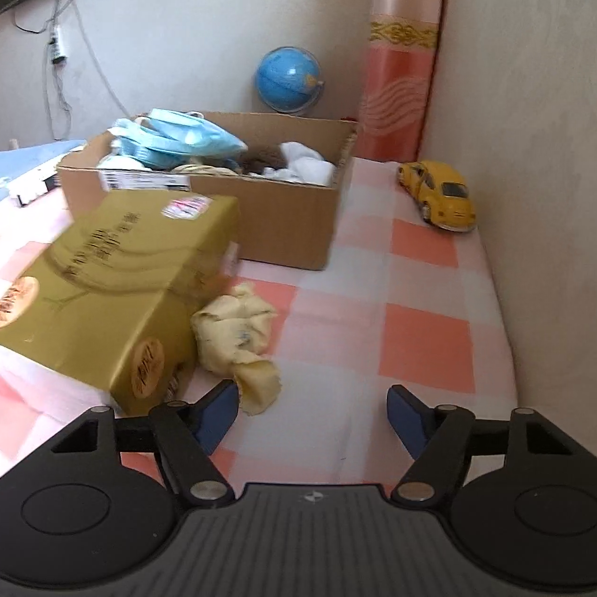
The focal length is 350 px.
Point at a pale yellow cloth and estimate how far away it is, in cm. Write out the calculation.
Position in the image: (232, 327)
Edges: (208, 303), (280, 383)
Apparent span = sqrt((280 - 208)^2 + (383 - 303)^2) = 108 px
Physical span ≈ 5.1 cm
Distance = focal length * physical span / apparent span = 350 * 5.1 / 108 = 16.5 cm
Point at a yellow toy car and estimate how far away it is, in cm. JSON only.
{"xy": [437, 187], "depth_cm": 28.1}
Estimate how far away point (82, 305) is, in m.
0.119
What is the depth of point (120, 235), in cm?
15.2
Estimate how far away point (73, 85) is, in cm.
104.2
